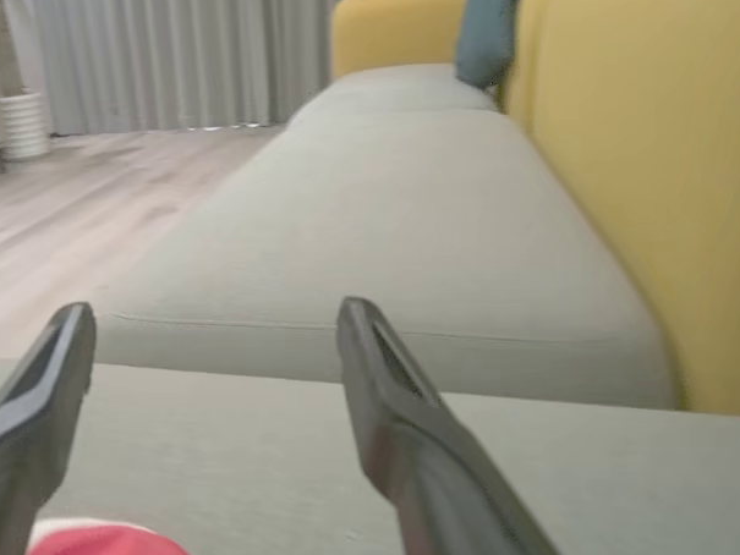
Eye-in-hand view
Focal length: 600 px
I want to know how far point 564,177 is from the camera. Measure in m. Return JSON.
=> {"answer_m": 1.07}
What distance separates point 410,23 from the camera? Measure in m. Return JSON.
=> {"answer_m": 2.64}
How far from the camera would you say point 122,69 is? Measure in m. Return JSON.
=> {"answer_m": 3.65}
Tell me the distance between point 122,69 and point 410,23. Measure in m. Return JSON.
=> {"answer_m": 2.03}
Find the real distance, not the image one, between point 82,185 and point 281,84. Measure in m. Return JSON.
=> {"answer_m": 1.57}
camera to point 109,147 distance pls
Measure in m. Return JSON.
=> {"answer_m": 3.33}
